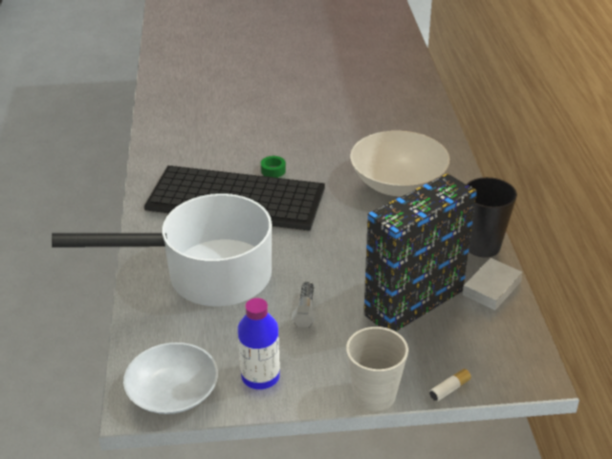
How far is the box at x=417, y=251 from where the picture was taken? No need to be exact. Write numbers in words.

One hundred thirty-two centimetres.

I want to know how far the pot at x=204, y=239 is from the camera. No need to be exact. Write numbers in words.

One hundred fifty-five centimetres.

which one is more distant the point at x=120, y=117 or the bowl at x=170, y=378

The point at x=120, y=117.

how far between the box at x=417, y=251 and the bowl at x=170, y=378
No need to be exact. Write numbers in words.

Forty centimetres.

